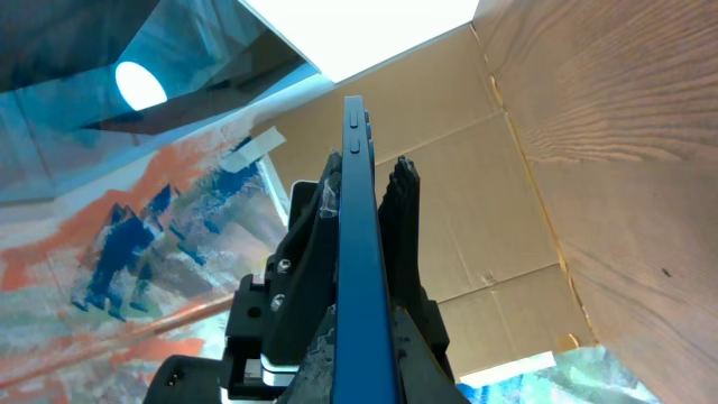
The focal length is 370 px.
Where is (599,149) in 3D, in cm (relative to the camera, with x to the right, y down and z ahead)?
(32.6, -6.7, 48.2)

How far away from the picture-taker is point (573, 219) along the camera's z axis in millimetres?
685

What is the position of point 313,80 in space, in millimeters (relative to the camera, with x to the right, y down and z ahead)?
(-107, -307, 931)

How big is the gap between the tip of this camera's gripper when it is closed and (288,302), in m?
0.05

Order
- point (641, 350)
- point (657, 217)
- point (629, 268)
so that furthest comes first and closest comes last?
point (641, 350) > point (629, 268) > point (657, 217)

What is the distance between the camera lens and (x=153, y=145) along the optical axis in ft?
3.37

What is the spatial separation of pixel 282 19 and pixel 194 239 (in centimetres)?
72.2

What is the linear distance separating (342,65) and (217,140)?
1.364ft

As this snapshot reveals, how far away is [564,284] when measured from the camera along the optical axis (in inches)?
34.09

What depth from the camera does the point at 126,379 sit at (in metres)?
1.16

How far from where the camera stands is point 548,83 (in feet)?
1.85

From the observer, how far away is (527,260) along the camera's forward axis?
2.875ft

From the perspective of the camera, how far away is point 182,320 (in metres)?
1.09

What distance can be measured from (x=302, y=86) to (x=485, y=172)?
0.51 meters

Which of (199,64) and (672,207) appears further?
(199,64)

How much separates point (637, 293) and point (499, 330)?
419 mm

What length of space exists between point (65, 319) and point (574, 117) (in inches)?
58.64

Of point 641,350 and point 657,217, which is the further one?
point 641,350

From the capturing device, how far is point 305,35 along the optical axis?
0.64 metres

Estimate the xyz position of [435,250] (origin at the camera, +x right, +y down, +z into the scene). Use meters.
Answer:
(0.202, 0.128, 0.918)

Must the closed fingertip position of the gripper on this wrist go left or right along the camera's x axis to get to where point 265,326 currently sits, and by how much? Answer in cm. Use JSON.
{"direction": "left", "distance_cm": 3.8}

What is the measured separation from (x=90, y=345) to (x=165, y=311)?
309 mm

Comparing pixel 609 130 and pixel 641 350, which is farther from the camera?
pixel 641 350

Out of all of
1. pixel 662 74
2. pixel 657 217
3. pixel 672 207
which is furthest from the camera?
pixel 657 217

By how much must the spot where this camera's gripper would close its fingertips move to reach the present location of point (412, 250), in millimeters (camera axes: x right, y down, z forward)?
(21, -16, 39)

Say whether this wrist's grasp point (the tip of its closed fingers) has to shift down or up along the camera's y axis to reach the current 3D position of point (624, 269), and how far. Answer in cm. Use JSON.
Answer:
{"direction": "down", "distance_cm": 7.2}

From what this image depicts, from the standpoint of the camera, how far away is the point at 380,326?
78 millimetres
